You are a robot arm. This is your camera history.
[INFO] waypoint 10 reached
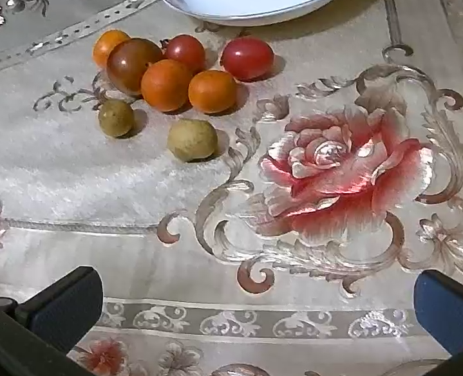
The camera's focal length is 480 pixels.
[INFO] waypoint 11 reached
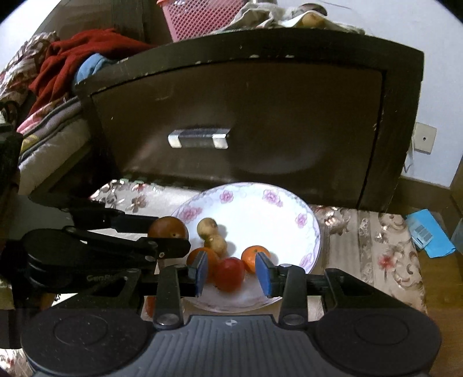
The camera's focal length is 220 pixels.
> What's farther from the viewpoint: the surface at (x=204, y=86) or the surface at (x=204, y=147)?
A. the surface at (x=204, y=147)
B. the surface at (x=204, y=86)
A
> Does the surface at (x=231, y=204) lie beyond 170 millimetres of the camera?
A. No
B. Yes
B
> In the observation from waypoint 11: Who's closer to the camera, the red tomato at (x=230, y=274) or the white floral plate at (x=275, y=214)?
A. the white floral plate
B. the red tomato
B
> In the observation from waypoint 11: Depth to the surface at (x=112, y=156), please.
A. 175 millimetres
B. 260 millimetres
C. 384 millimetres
C
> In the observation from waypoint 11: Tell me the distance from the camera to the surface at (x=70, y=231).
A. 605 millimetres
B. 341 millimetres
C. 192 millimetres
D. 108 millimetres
D
